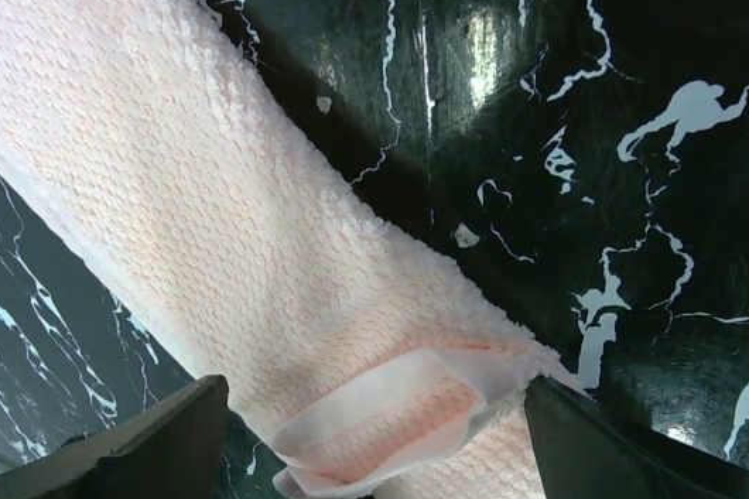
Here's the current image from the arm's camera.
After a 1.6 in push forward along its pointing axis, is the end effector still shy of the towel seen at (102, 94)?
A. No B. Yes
B.
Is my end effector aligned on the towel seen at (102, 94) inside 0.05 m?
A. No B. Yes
A.
